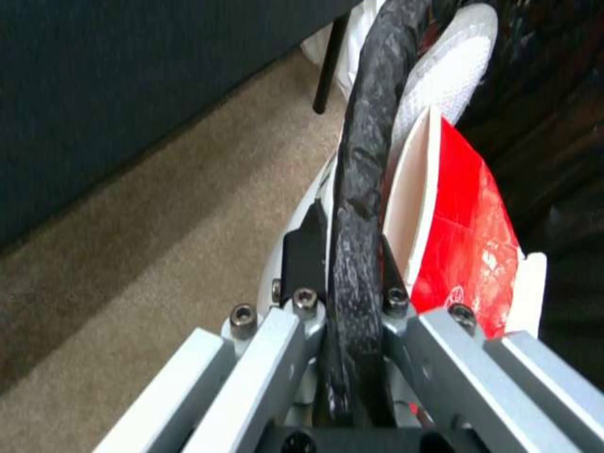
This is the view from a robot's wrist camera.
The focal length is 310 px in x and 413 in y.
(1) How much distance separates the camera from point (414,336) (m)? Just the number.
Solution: 0.088
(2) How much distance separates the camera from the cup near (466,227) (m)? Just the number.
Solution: 0.173
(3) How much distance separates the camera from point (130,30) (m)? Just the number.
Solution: 0.209
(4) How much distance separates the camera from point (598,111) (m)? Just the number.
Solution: 0.181
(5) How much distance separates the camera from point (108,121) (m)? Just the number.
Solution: 0.235
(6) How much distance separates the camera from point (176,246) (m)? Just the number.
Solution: 0.446
